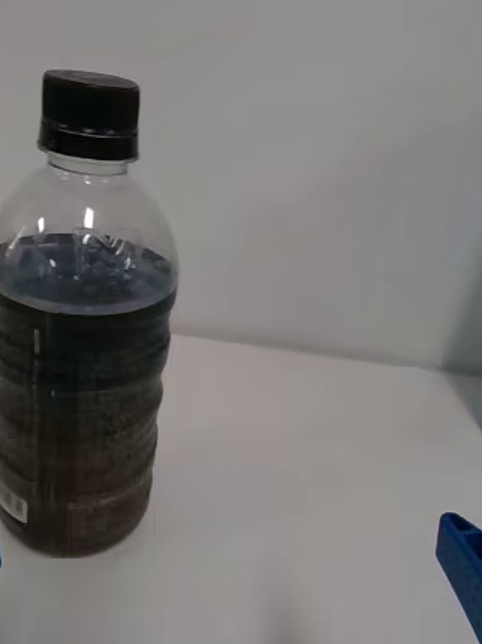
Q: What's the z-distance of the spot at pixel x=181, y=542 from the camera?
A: approx. 258 mm
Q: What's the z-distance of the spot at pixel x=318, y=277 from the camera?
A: approx. 416 mm
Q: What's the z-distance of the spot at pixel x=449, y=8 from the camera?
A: approx. 339 mm
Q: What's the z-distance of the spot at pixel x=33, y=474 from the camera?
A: approx. 206 mm
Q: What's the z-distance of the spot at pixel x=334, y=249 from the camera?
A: approx. 406 mm
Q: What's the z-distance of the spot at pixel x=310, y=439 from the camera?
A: approx. 351 mm
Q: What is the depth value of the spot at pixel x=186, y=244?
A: approx. 400 mm
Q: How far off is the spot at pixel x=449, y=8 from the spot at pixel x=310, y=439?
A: approx. 253 mm
